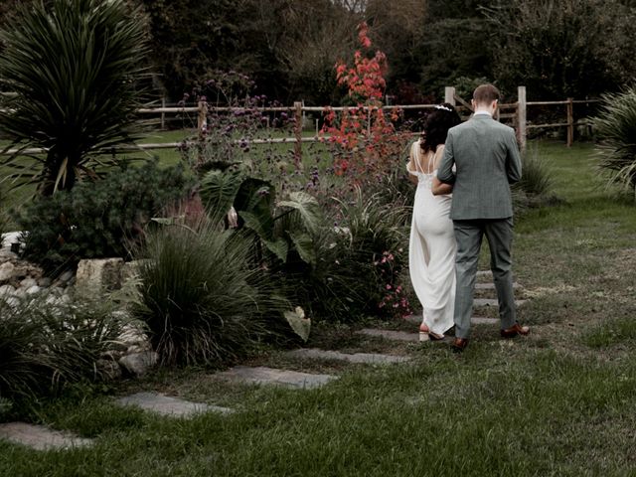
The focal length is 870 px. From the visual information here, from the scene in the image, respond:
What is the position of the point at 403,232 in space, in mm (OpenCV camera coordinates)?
(876, -66, 8906)

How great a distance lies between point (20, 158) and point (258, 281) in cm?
1083

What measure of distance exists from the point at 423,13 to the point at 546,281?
36.8 m

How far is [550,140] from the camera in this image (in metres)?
29.4

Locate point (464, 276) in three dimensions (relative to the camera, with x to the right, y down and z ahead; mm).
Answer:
(1080, 282, 6445)

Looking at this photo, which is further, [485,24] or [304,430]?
[485,24]

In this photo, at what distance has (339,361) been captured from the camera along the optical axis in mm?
6016

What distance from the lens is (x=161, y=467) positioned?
391 cm

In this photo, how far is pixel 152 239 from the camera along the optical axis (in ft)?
20.2

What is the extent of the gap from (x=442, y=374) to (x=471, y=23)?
34717 mm

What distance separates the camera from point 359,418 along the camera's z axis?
448cm

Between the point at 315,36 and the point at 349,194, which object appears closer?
the point at 349,194

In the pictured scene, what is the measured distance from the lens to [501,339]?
259 inches

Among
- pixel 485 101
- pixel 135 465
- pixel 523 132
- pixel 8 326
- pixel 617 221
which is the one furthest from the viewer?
pixel 523 132

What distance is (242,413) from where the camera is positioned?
460 centimetres

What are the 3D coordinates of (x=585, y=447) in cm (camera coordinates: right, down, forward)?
(126, 99, 412)

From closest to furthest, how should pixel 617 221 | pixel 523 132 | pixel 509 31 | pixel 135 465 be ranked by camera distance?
pixel 135 465 → pixel 617 221 → pixel 523 132 → pixel 509 31

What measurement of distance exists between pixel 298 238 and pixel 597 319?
2464mm

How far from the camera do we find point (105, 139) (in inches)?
343

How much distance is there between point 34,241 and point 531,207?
29.6 feet

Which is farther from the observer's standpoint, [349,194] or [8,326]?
[349,194]

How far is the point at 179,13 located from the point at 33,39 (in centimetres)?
2998

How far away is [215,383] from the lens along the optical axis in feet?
17.7
